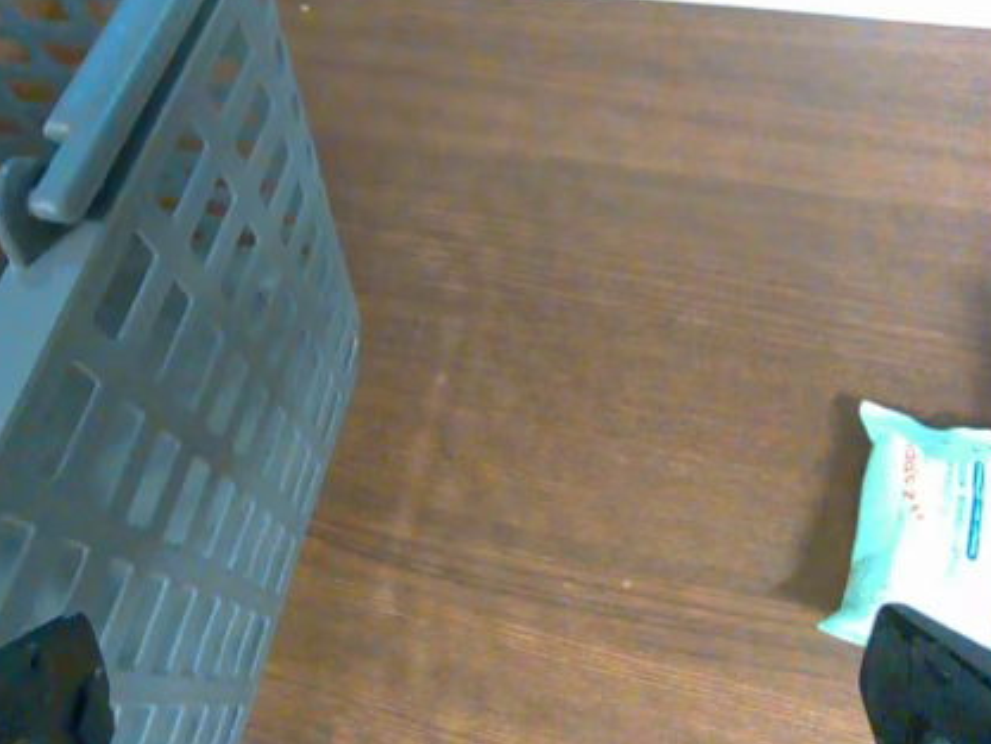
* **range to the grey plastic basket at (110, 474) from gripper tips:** 14.2 cm
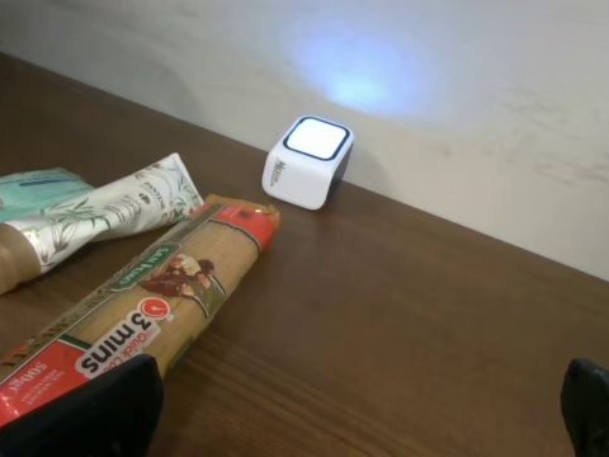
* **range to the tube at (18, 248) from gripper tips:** 32.2 cm
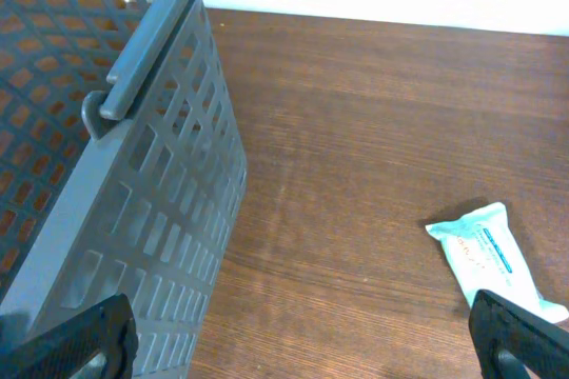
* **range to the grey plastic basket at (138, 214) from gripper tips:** 14.0 cm
